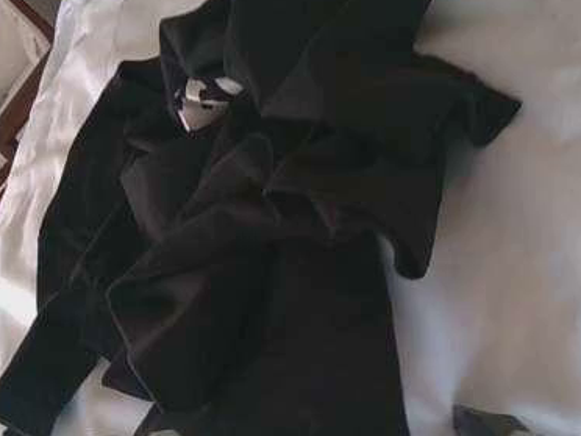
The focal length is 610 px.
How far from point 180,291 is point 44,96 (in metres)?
0.924

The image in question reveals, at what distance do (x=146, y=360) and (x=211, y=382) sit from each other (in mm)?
31

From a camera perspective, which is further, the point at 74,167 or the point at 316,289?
the point at 74,167

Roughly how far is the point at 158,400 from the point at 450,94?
175 millimetres

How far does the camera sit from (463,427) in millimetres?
188

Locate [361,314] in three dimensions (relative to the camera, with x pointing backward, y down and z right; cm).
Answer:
(-23.8, 3.8, 2.8)

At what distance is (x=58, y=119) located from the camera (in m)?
0.893

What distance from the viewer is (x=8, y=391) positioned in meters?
0.381

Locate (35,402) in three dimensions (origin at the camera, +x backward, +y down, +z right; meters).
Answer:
(-0.385, 0.119, -0.164)

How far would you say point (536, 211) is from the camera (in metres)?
0.212

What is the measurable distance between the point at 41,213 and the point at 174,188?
0.366 metres

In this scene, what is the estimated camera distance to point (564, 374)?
177 millimetres

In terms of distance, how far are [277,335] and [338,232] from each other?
0.056 m

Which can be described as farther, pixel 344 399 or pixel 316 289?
pixel 316 289

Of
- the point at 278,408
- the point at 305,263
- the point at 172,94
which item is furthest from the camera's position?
the point at 172,94

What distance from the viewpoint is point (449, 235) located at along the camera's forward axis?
23.7 centimetres

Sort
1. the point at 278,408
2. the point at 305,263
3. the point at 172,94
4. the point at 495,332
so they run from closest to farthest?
the point at 495,332
the point at 278,408
the point at 305,263
the point at 172,94

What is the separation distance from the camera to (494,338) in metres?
0.200

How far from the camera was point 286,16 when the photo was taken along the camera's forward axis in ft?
1.052

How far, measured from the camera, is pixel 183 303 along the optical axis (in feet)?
0.903

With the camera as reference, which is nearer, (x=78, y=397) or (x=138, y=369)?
(x=138, y=369)

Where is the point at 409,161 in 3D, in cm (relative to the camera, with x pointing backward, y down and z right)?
(-24.0, -2.2, 4.6)

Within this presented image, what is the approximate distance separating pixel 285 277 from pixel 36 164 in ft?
2.216
